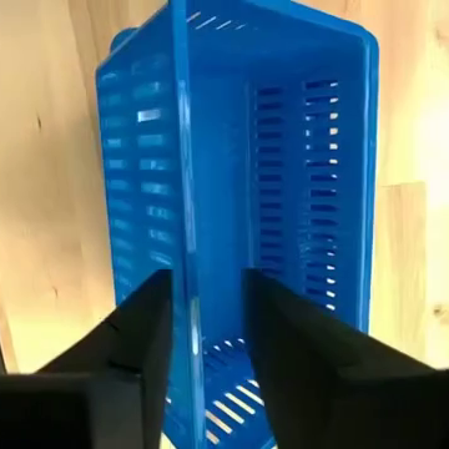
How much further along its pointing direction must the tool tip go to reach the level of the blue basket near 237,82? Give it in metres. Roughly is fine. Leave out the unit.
0.12
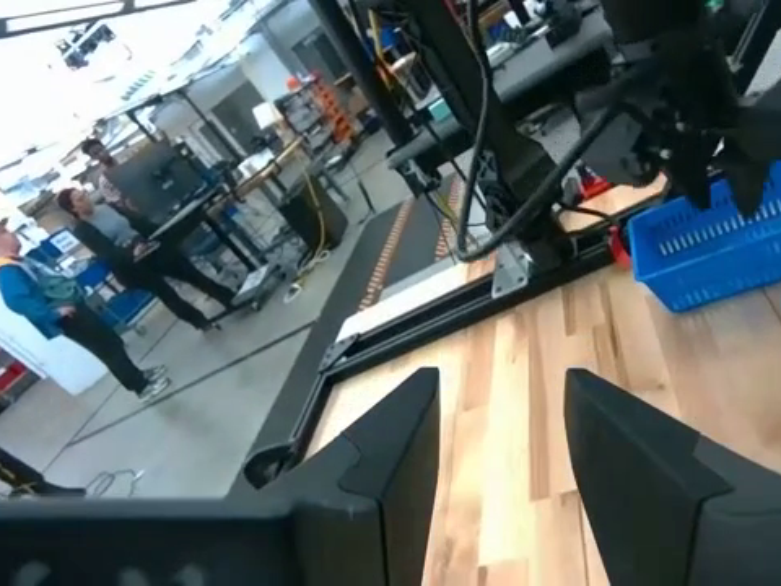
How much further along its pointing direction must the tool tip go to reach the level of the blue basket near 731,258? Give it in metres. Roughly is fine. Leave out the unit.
0.33
